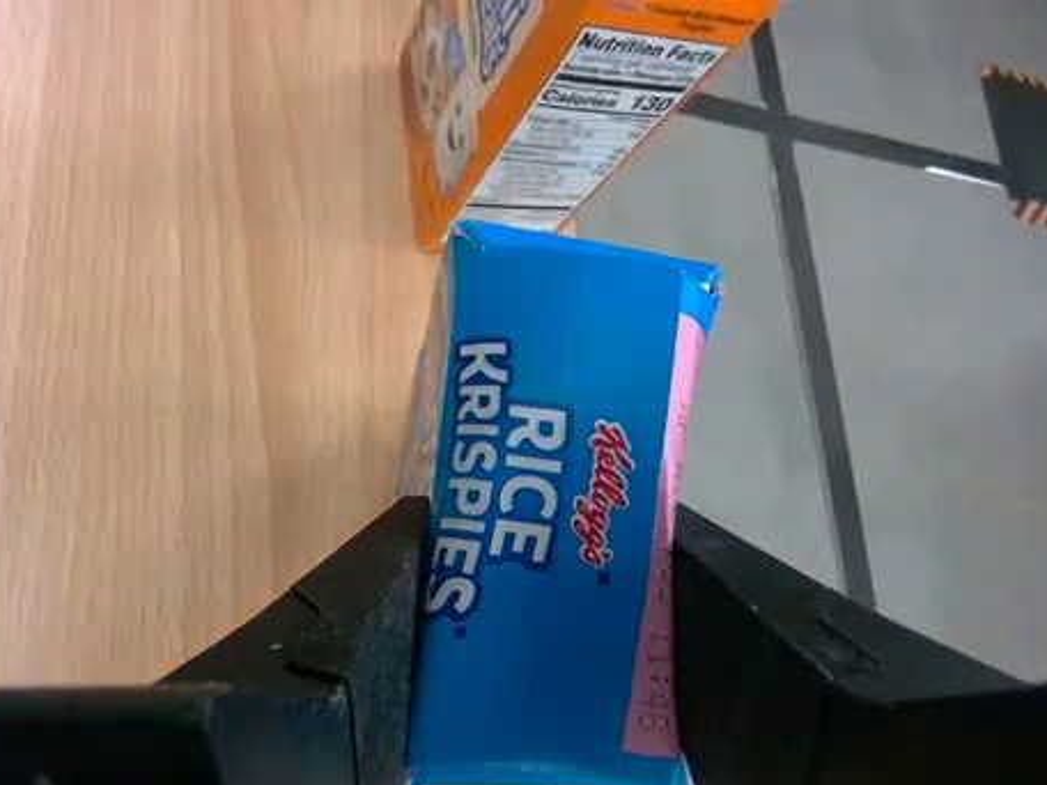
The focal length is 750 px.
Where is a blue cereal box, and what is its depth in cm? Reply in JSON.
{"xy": [554, 529], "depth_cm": 9.0}
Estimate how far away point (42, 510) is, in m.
0.19
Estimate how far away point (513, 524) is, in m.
0.09
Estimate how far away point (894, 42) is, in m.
2.05
